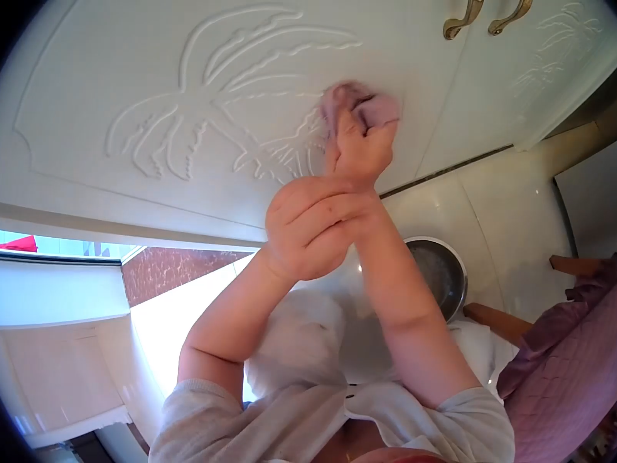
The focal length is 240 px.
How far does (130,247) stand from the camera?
1.018 metres

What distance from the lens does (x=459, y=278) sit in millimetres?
545

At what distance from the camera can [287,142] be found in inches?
9.58

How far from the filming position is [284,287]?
259 mm

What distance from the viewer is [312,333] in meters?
0.372

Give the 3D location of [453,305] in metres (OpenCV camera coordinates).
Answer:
(0.371, 0.193, 0.508)

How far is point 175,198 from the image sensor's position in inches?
10.82

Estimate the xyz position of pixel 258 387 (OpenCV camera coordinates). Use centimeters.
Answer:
(-9.2, 26.8, 34.0)

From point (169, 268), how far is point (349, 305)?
29.95 inches

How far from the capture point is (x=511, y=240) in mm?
547

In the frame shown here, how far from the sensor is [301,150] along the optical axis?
10.63 inches

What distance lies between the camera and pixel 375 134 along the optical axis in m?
0.201

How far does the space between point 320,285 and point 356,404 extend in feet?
1.161

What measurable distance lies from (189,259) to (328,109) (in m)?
0.858

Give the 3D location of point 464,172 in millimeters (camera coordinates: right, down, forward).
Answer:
(484, -187, 610)
